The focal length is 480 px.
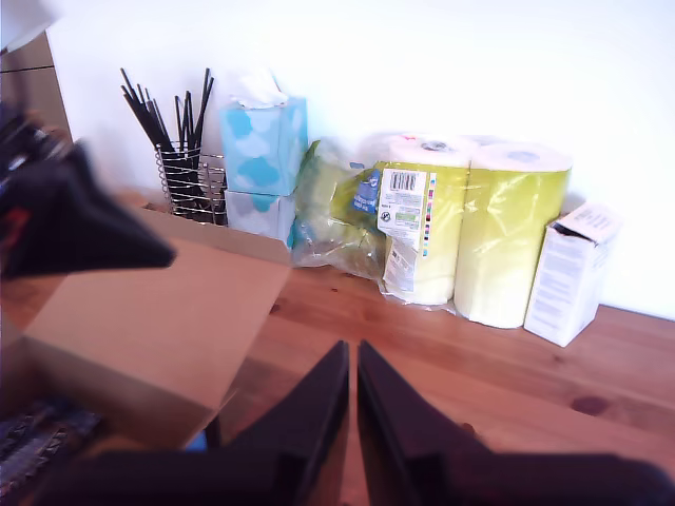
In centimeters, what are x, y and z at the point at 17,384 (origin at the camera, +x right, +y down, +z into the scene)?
(-31.5, 12.4, 46.0)

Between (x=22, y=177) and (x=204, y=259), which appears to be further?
(x=204, y=259)

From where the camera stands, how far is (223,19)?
29.02 inches

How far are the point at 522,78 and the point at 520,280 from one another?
0.251m

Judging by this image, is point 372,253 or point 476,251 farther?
point 372,253

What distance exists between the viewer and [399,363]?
0.560m

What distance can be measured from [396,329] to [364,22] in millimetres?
414

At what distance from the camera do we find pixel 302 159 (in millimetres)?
745

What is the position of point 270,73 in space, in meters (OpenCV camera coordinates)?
(-0.114, -0.282, 0.739)

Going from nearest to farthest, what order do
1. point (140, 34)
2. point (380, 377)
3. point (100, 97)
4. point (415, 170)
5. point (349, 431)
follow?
1. point (380, 377)
2. point (349, 431)
3. point (415, 170)
4. point (140, 34)
5. point (100, 97)

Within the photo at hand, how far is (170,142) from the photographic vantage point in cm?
81.6

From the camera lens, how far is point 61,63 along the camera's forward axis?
0.921m

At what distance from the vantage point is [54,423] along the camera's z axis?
0.449m

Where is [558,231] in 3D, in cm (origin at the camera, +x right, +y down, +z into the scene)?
(24.6, -2.8, 55.2)

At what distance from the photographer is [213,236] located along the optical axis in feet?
1.570

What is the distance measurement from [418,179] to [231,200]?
30.8 centimetres

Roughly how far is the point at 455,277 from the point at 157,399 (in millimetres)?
404

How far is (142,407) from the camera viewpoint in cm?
40.9

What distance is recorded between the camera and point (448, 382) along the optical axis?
53.1 centimetres

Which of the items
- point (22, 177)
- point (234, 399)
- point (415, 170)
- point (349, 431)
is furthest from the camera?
point (415, 170)

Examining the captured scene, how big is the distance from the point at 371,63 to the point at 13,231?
0.552m

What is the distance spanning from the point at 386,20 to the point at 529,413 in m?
0.513
